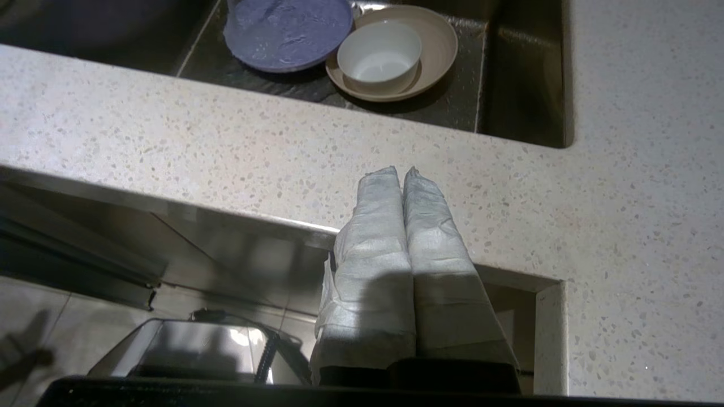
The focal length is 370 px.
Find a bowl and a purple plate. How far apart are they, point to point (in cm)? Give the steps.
Bowl: at (380, 50), depth ~ 55.8 cm
Purple plate: at (283, 33), depth ~ 56.0 cm
Offset across the image ~ 15.2 cm
Depth offset = 56.0 - 55.8 = 0.2 cm
Distance = sqrt(offset across the image**2 + depth offset**2) = sqrt(15.2**2 + 0.2**2) = 15.2 cm
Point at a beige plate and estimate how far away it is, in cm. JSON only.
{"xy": [423, 20], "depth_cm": 56.0}
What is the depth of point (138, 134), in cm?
25.3
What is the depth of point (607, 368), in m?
0.196
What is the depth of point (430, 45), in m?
0.551
